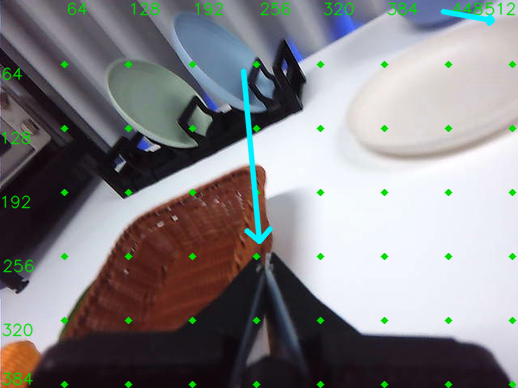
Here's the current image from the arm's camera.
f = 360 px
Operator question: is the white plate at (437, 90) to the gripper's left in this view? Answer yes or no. no
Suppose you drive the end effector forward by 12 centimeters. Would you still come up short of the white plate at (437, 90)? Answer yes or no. yes
